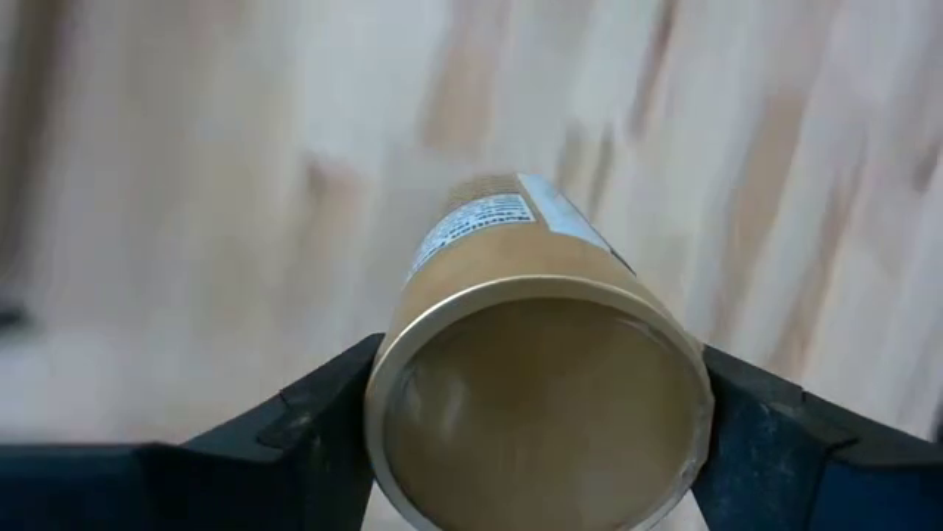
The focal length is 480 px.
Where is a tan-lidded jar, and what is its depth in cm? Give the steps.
Location: (538, 406)
Opposite edges: (379, 352), (699, 352)
Size in the image = 699 - 379 = 320 px
True size: about 5.2 cm
Distance from the camera = focal length * true size / size in the image = 480 * 5.2 / 320 = 7.8 cm
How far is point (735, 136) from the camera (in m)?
0.267
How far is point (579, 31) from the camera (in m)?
0.253
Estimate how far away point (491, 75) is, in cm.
25.1
